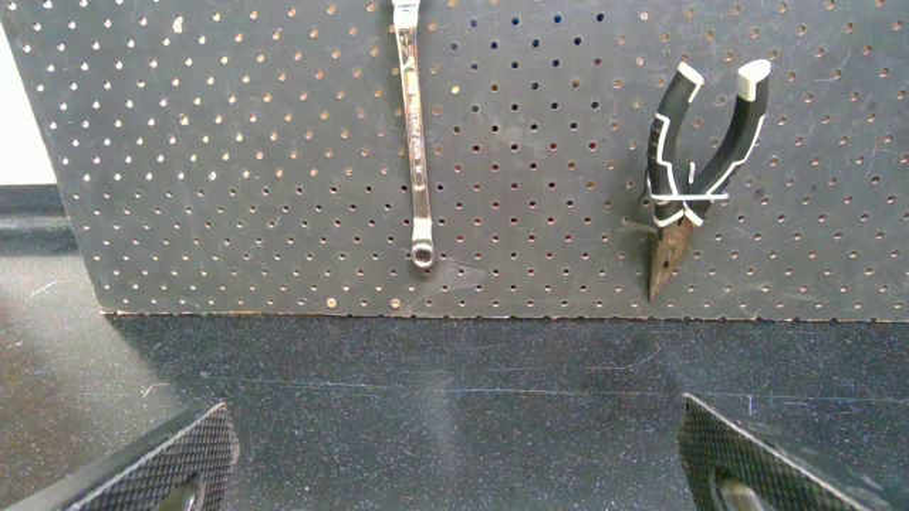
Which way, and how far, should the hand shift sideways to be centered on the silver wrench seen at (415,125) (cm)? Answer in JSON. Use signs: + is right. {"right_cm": -3.5}
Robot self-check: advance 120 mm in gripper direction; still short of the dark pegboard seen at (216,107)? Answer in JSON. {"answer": true}
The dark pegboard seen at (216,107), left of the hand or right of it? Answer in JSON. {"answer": "left"}
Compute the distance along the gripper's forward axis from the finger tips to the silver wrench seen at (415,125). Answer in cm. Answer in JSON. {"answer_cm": 24.1}
